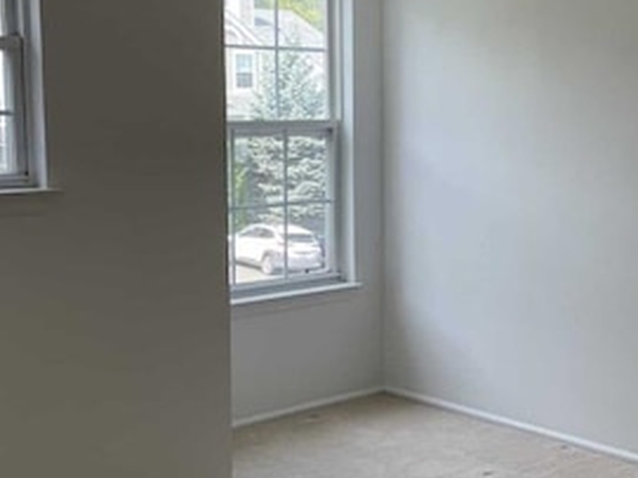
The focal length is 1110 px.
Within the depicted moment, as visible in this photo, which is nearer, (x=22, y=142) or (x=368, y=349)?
(x=22, y=142)

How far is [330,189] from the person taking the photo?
526cm

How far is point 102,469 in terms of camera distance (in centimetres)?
375

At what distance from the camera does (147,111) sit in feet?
12.3

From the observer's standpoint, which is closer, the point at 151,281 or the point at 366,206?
the point at 151,281

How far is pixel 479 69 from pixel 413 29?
0.46 metres

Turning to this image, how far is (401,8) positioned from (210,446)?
225 centimetres

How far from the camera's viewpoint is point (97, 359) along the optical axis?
12.1ft

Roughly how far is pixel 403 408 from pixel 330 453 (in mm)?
700

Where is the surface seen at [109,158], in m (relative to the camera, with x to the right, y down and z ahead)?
(-0.67, -0.26, 3.67)

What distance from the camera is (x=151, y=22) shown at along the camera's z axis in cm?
372

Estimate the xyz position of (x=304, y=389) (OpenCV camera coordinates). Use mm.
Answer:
(-60, 692, 5143)

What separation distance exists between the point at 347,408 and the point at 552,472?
4.04 ft

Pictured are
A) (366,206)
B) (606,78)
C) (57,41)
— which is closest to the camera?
(57,41)

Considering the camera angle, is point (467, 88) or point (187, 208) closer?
point (187, 208)

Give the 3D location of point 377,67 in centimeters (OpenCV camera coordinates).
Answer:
(28, -81, 524)

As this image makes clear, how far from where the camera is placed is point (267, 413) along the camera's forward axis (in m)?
5.00

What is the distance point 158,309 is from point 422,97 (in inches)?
71.6

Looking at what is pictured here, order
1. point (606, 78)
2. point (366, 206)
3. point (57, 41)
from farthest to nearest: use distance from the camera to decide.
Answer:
point (366, 206) > point (606, 78) > point (57, 41)

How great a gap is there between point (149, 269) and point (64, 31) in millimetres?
817

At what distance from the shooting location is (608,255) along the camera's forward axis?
14.1 feet

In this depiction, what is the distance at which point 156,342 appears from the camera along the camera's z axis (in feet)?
12.6

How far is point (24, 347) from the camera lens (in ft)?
11.6
